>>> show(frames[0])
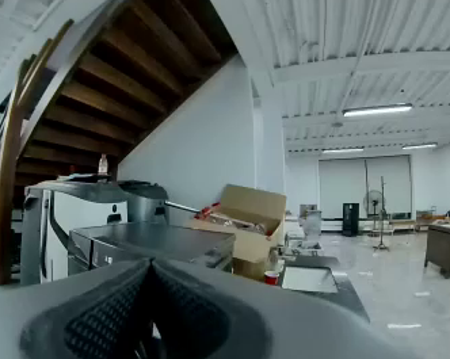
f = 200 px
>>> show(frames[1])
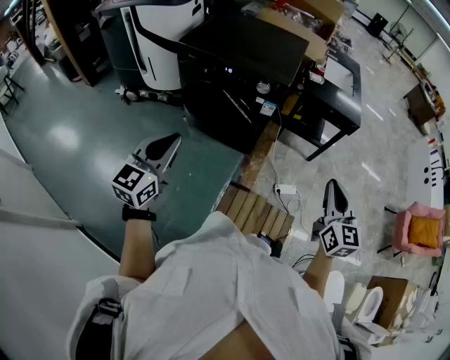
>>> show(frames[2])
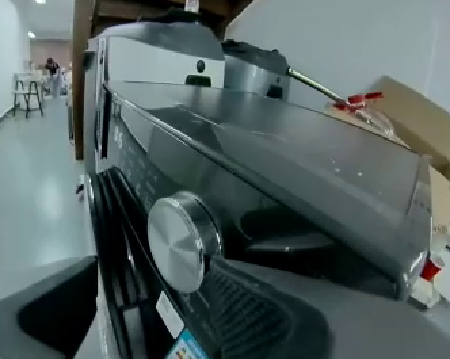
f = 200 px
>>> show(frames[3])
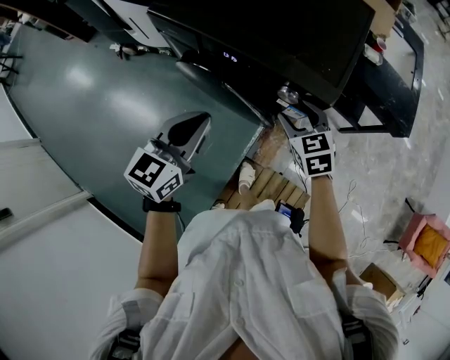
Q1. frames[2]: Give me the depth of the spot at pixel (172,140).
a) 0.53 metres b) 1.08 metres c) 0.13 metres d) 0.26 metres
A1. c) 0.13 metres

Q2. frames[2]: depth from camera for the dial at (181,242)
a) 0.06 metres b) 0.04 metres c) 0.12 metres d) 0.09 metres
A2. c) 0.12 metres

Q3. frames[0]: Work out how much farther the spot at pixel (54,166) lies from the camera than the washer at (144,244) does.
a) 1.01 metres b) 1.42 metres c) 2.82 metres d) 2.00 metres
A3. a) 1.01 metres

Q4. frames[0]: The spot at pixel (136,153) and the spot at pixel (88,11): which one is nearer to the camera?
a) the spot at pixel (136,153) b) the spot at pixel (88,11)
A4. b) the spot at pixel (88,11)

